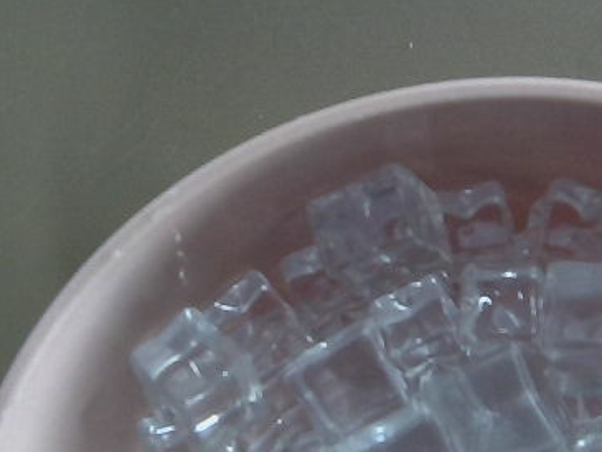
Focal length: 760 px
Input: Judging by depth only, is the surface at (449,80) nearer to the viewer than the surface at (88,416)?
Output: nope
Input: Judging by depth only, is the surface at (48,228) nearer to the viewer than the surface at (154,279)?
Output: nope
